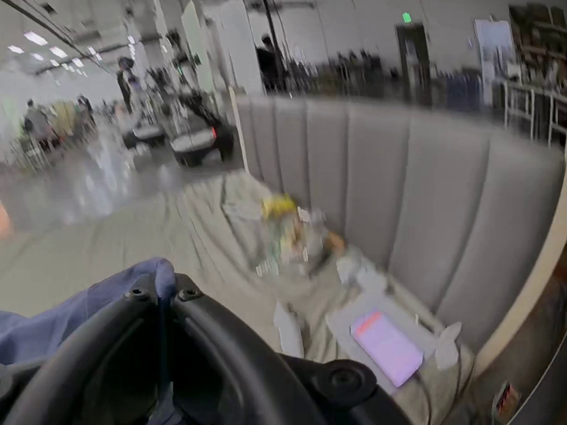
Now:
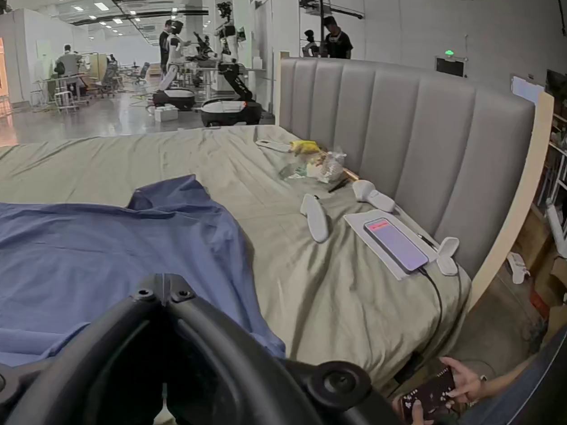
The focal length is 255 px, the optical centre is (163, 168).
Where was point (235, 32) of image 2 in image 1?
[188, 59]
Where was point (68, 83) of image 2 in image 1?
[38, 140]
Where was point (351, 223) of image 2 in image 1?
[333, 329]
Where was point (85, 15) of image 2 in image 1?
[46, 63]
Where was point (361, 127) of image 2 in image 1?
[340, 184]
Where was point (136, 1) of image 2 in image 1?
[91, 40]
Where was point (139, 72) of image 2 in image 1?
[110, 111]
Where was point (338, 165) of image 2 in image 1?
[318, 235]
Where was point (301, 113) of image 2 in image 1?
[268, 162]
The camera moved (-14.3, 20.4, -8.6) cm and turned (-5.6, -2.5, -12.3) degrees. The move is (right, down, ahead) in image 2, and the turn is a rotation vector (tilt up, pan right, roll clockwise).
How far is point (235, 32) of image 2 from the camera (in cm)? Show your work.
In image 1: (188, 59)
Lens distortion: too large to triangulate
Depth ≈ 242.7 cm
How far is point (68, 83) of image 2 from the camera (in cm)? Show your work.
In image 1: (38, 140)
Lens distortion: too large to triangulate
Depth ≈ 570.8 cm
